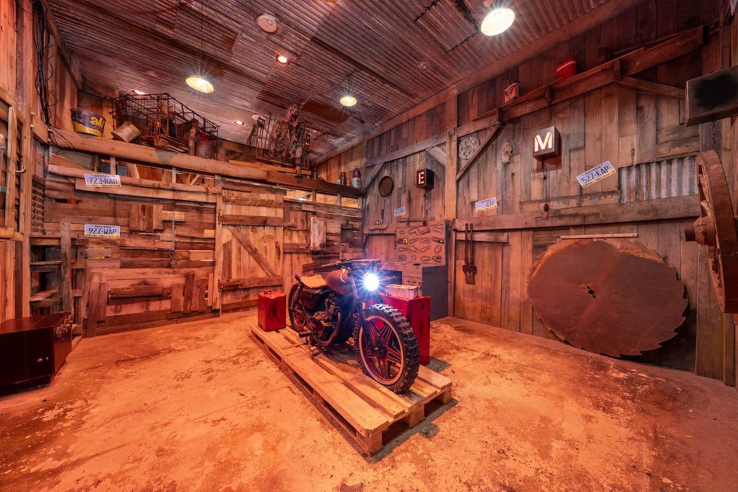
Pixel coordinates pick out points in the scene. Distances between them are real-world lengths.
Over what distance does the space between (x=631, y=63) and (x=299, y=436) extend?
5.89m

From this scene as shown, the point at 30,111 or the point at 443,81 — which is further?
the point at 443,81

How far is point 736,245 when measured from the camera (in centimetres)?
130

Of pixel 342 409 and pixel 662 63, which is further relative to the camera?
pixel 662 63

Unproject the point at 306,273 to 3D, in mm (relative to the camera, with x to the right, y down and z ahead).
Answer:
(-997, 447, 4094)

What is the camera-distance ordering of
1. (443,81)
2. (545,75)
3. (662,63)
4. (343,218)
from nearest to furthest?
(662,63)
(545,75)
(443,81)
(343,218)

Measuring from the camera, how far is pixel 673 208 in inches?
124

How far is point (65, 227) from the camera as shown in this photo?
4004 millimetres

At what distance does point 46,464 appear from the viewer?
1729 millimetres

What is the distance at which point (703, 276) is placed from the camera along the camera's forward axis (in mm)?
3035

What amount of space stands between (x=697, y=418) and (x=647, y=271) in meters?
1.65

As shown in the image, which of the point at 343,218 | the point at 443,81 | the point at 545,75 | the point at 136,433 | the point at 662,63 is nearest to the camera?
the point at 136,433

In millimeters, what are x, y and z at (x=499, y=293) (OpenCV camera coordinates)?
(2438, 878, 4781)

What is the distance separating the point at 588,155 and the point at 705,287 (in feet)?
7.03

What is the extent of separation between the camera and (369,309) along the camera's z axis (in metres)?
2.66

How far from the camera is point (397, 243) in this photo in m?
6.50

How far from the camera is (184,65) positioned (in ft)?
16.4

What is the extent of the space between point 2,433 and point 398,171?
6857 mm

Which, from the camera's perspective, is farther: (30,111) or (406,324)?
(30,111)

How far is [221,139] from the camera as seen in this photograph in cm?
865

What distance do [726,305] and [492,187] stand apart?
384 centimetres

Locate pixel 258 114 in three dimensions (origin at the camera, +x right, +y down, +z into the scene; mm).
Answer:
(-2951, -3510, 6852)

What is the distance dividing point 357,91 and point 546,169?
4084mm
